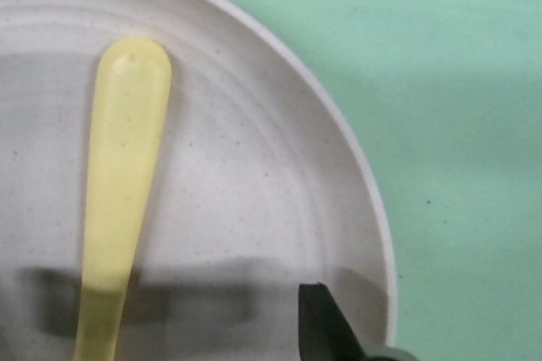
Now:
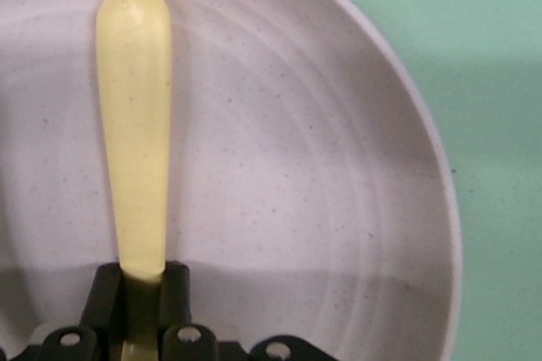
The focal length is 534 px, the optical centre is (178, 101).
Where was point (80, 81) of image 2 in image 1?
[51, 117]
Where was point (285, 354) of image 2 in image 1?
on the gripper
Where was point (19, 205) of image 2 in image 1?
out of view
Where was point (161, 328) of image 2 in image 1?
on the gripper
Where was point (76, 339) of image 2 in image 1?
on the gripper
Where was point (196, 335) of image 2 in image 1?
on the gripper
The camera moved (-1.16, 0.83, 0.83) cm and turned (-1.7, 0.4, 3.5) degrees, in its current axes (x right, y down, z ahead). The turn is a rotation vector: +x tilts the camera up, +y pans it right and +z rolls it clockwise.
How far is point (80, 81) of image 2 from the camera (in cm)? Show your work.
In image 1: (51, 117)
Lens distortion: small
Corrected for the turn = (51, 117) rotated by (1.7, -0.4, -3.5) degrees = (48, 109)
Shift in x = 48 − 80 = -32 px
Pixels from centre = 48 − 178 = -130 px
Depth = (focal length × move right − pixels from centre × move ahead) / shift = (534 × (-1.16) − (-130) × 0.83) / (-32) = (-619.44 − (-107.9)) / (-32) = -511.54 / (-32) = 16.0 cm
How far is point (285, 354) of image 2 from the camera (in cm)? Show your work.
In image 1: it moves with the camera, so can't triangulate
Depth ≈ 10.7 cm
